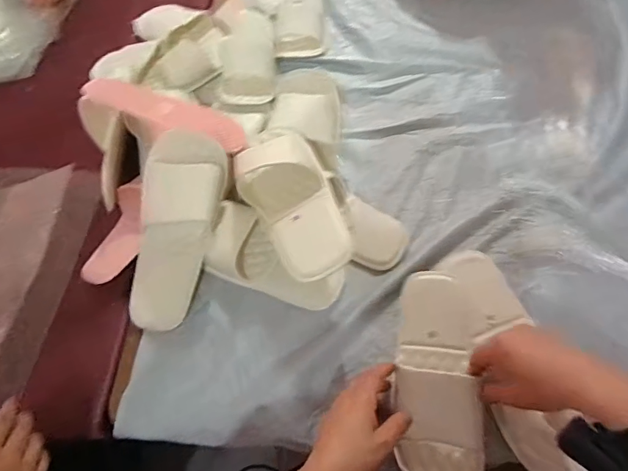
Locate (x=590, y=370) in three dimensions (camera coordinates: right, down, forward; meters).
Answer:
(0.242, 0.118, 0.395)

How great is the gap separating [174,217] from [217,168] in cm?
8.8

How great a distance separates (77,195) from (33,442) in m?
0.365

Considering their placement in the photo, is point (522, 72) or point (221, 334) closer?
point (221, 334)

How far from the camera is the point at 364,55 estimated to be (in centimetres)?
81.0

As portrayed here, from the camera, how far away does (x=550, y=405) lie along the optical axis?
40.9cm

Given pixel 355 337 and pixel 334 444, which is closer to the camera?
pixel 334 444

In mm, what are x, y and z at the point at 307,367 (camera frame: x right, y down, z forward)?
(-8, 161, 550)

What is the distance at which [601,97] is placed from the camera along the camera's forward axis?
70.5 centimetres

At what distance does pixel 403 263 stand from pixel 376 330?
0.096m

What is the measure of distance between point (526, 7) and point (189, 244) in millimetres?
790

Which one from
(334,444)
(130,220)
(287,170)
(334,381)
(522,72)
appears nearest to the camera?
(334,444)

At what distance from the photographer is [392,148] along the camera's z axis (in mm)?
702

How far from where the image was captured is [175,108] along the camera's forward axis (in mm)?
652

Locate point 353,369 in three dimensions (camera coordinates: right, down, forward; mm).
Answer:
(47, 161, 543)

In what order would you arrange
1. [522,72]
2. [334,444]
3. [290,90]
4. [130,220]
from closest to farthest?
[334,444] < [130,220] < [290,90] < [522,72]

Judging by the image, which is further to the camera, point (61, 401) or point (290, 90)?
point (290, 90)

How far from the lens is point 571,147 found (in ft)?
2.191

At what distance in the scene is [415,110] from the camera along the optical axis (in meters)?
0.744

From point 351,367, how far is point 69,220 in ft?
1.513

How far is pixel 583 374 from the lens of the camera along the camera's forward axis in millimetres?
397

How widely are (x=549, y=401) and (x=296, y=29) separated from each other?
0.732m

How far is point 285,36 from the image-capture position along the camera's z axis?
32.31 inches
